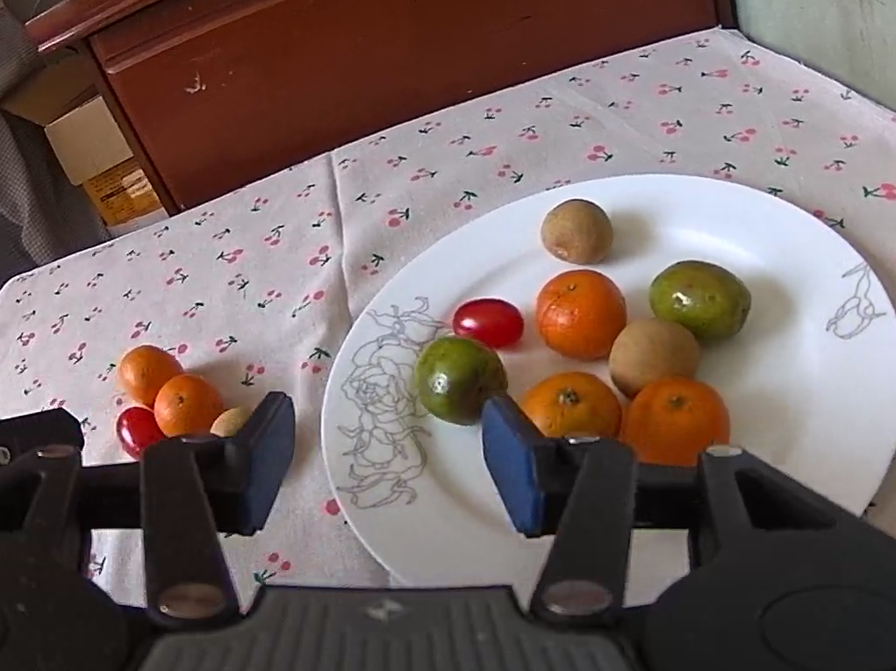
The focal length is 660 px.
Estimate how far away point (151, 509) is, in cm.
7.3
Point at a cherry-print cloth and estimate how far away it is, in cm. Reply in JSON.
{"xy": [253, 288], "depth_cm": 33.8}
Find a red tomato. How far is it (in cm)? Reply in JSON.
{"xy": [487, 320], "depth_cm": 23.5}
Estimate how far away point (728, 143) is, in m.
0.29
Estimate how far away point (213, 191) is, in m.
0.48
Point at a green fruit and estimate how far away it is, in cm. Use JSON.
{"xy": [458, 371], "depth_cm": 20.3}
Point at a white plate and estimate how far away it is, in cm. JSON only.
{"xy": [813, 379], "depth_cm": 17.4}
